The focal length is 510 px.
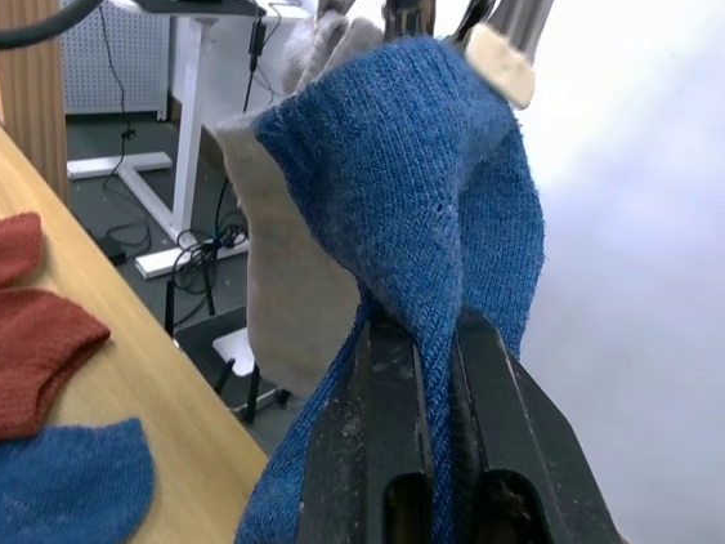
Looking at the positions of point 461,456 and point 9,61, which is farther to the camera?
point 9,61

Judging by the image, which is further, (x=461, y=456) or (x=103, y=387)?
(x=103, y=387)

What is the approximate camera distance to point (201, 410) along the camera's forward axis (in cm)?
27.4

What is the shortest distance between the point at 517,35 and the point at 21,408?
0.248 metres

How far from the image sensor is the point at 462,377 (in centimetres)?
6.8

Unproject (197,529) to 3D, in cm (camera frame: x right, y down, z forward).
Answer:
(-7.5, 11.7, 23.0)

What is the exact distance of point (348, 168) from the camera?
0.081 metres

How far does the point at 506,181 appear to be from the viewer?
0.366ft

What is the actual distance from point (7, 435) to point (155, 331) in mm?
93

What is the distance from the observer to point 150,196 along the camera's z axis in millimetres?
1344

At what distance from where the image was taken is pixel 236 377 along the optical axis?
3.312 ft

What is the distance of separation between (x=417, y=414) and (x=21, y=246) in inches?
12.41

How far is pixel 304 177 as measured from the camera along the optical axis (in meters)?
0.088

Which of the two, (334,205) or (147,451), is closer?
(334,205)

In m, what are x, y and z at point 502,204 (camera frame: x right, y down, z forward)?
(0.031, -0.015, 0.111)

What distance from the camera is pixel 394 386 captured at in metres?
0.066
